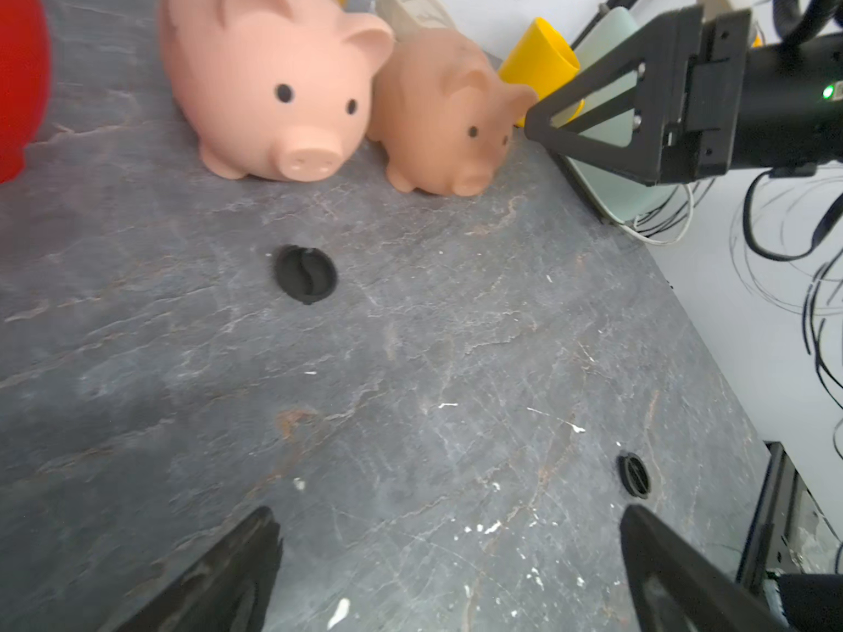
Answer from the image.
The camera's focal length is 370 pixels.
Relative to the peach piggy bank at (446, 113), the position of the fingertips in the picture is lower.
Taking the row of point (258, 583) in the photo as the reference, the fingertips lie above it.
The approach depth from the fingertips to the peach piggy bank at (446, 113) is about 22.4cm.
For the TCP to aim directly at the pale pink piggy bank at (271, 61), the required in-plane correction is 8.1cm to the left and 10.6cm up.
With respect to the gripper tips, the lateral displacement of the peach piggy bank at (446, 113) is 0.1cm to the left.
